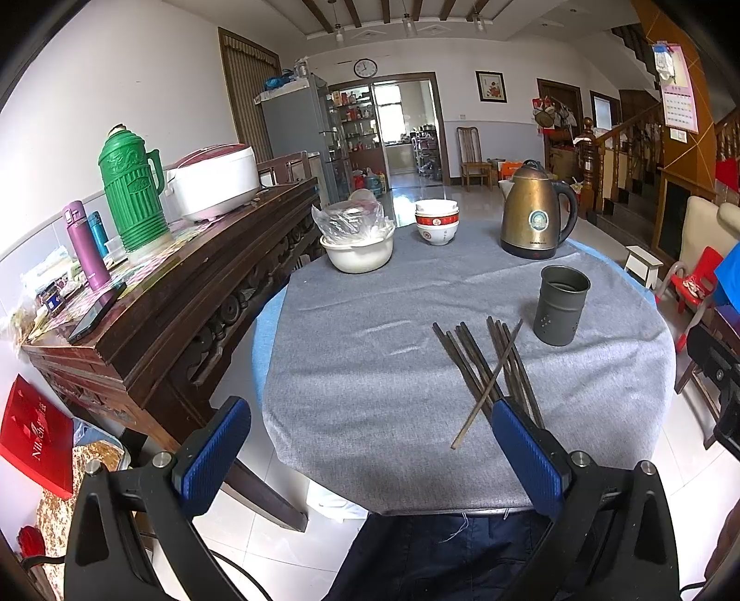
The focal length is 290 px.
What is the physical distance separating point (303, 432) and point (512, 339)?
0.33 m

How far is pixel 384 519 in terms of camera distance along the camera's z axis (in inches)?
8.88

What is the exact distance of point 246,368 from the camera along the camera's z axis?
496 mm

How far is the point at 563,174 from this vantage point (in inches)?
134.36

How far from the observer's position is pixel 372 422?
0.33 m

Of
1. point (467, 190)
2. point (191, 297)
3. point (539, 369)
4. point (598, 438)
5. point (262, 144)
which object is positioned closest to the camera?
point (598, 438)

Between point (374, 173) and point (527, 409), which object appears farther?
point (374, 173)

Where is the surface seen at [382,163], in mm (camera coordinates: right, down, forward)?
(212, -2507, 4168)

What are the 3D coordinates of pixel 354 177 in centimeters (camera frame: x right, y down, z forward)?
(-21.8, -212.9, 397.0)

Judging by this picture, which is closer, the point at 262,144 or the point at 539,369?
the point at 539,369

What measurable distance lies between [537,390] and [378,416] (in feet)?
0.69

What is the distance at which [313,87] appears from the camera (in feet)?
7.11

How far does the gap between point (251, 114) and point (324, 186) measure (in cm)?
116.0

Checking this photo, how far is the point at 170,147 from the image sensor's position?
4.067 feet

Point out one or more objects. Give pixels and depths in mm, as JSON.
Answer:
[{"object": "tabletop", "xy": [370, 296], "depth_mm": 575}]

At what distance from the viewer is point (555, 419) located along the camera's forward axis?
0.28 metres

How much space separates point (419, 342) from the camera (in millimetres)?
437

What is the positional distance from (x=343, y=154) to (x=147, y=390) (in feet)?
13.10
